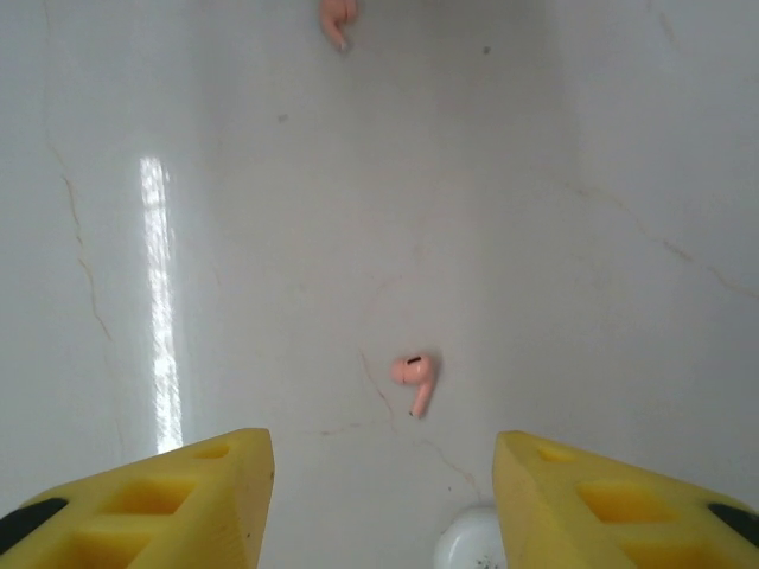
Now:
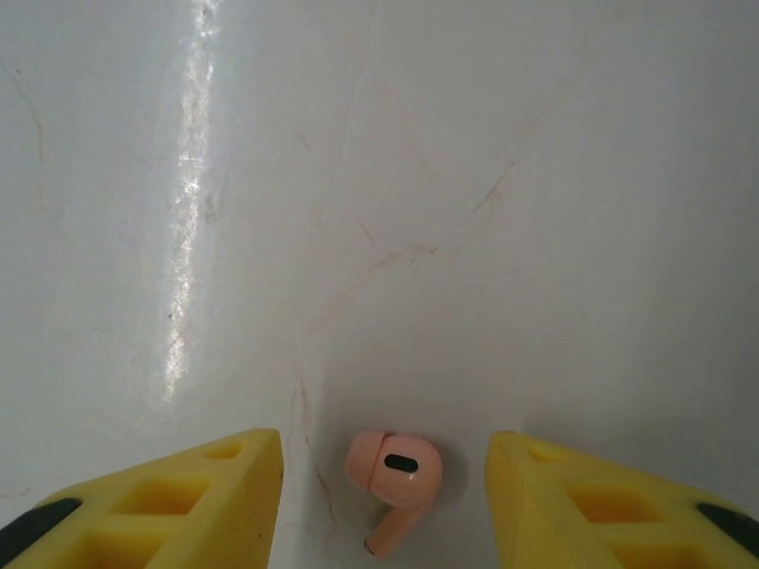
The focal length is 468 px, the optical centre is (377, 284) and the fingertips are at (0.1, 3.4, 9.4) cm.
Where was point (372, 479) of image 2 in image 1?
[404, 377]
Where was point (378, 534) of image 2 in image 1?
[417, 405]
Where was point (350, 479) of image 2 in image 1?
[394, 384]
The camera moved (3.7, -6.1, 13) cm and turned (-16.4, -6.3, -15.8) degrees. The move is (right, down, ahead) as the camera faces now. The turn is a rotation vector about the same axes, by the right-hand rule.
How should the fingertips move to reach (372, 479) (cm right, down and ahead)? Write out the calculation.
Same point in image 1: (404, 377)
Lens distortion: small
Without the rotation = (404, 377) rotated by (16.4, 6.3, 15.8) degrees = (447, 254)
Shift in y = 254 − 479 = -225 px
Pixels from centre = 254 − 284 = -30 px
Depth = (focal length × move down − pixels from centre × move ahead) / shift = (468 × (-6.1) − (-30) × 13) / (-225) = (-2854.8 − (-390)) / (-225) = -2464.8 / (-225) = 11.0 cm
Right of the camera = (x − centre x) × depth / focal length = (372 − 377) × 11.0 / 468 = -0.1 cm
Down from the camera = (y − centre y) × depth / focal length = (479 − 284) × 11.0 / 468 = 4.6 cm
Offset = (right, down, depth) − fingertips = (-0.1, 4.6, 11.0) − (0.1, 3.4, 9.4) = (-0.2, 1.2, 1.6) cm
Would closing now pinch that exact spot? maybe
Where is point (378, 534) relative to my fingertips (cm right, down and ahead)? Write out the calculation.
Same point in image 1: (417, 405)
Lens distortion: small
Without the rotation = (417, 405) rotated by (16.4, 6.3, 15.8) degrees = (451, 284)
Shift in y = 284 − 534 = -250 px
Pixels from centre = 284 − 284 = 0 px
Depth = (focal length × move down − pixels from centre × move ahead) / shift = (468 × (-6.1) − 0 × 13) / (-250) = (-2854.8 − 0) / (-250) = -2854.8 / (-250) = 11.4 cm
Right of the camera = (x − centre x) × depth / focal length = (378 − 377) × 11.4 / 468 = 0.0 cm
Down from the camera = (y − centre y) × depth / focal length = (534 − 284) × 11.4 / 468 = 6.1 cm
Offset = (right, down, depth) − fingertips = (0.0, 6.1, 11.4) − (0.1, 3.4, 9.4) = (-0.1, 2.7, 2.0) cm
Would closing now pinch that exact spot? no
